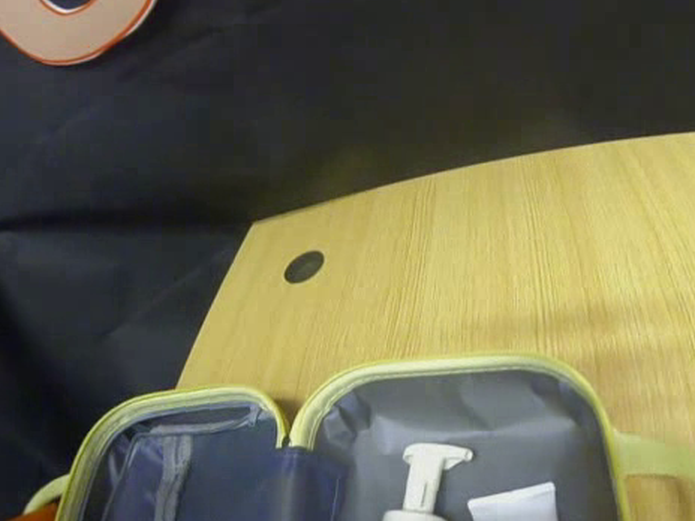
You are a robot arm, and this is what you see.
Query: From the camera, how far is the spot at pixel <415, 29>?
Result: Approximately 38.6 centimetres.
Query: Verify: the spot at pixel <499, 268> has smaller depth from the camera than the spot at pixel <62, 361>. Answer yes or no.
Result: yes
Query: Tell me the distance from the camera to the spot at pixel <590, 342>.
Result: About 33.2 centimetres.
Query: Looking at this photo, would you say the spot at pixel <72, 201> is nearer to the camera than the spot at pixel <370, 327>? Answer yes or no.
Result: no
